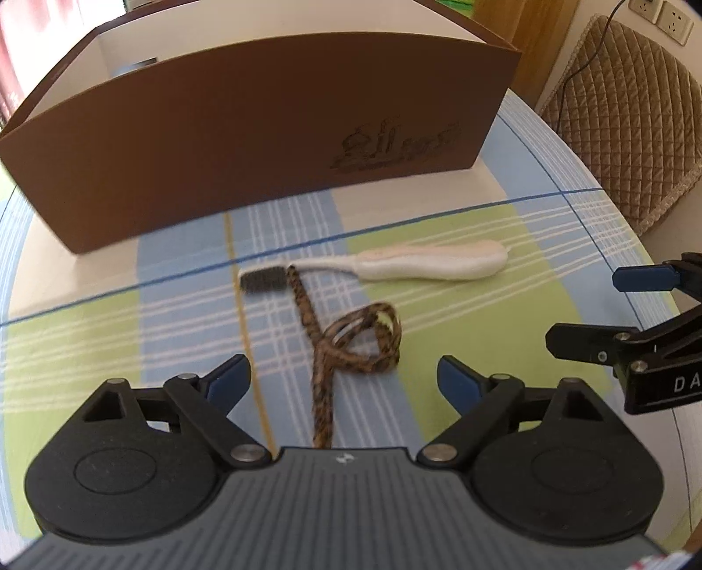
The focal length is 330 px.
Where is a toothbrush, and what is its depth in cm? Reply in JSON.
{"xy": [476, 260], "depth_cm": 19.8}
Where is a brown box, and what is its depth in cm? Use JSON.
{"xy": [257, 101], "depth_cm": 15.1}
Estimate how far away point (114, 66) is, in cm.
24.7
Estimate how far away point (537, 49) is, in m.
0.570
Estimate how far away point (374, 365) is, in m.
0.163
